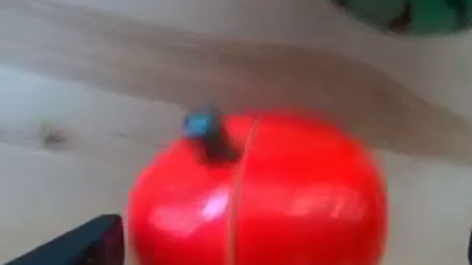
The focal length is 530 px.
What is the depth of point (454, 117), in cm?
15.0
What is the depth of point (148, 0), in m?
0.14
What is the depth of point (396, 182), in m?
0.16
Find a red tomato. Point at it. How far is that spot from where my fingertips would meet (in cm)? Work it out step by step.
Where the fingertips would meet: at (310, 243), depth ≈ 11.0 cm
Red tomato: at (257, 226), depth ≈ 10.6 cm
Ahead = object depth - fingertip depth = 10.6 - 11.0 = -0.4 cm
Right of the fingertips ≈ -1.1 cm
Down from the fingertips ≈ -0.4 cm
Straight-line distance = sqrt(ahead^2 + right^2 + down^2) = sqrt((-0.4)^2 + (-1.1)^2 + (-0.4)^2) = 1.2 cm
